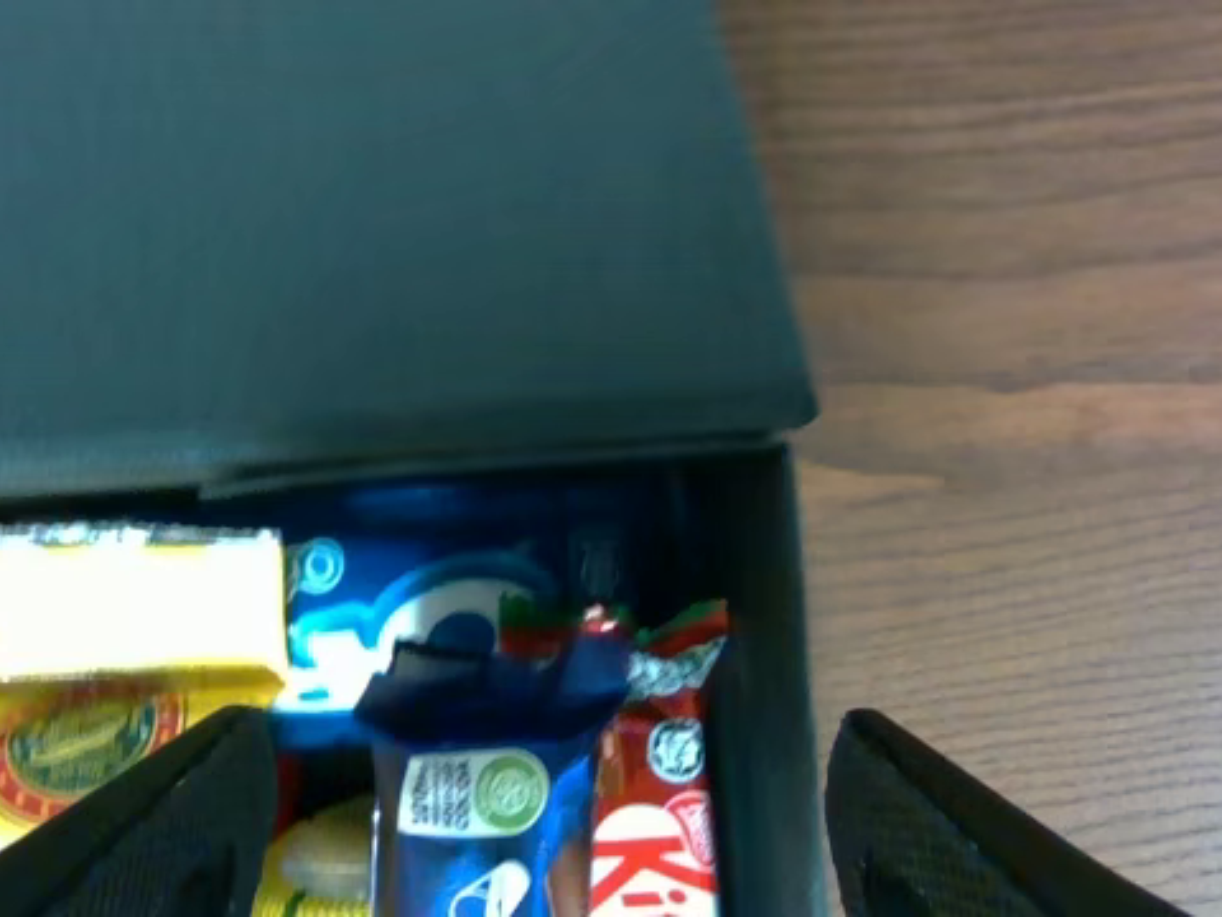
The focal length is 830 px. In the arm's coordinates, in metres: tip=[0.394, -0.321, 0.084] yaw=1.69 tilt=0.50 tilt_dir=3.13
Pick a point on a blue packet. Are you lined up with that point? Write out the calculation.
Blue packet: at (482, 722)
Spot straight below the gripper: (521, 683)
Gap right in the picture ≈ -0.007 m
Gap up in the picture ≈ -0.005 m
Picture right, in the arm's axes = (cos(yaw), sin(yaw)) = (cos(1.69), sin(1.69)) = (-0.119, 0.993)
Picture up, in the arm's axes = (-sin(yaw), cos(yaw)) = (-0.993, -0.119)
Move = gap right · picture right + gap up · picture up = -0.007 · (-0.119, 0.993) + (-0.005) · (-0.993, -0.119) = (0.006, -0.006) m
Goal = tip + move = (0.394, -0.321) + (0.006, -0.006) = (0.400, -0.327) m
Distance to move = √(0.006² + (-0.006)²) = 0.008 m
Lined up (within 0.02 m)? 0.008 < 0.02, so yes
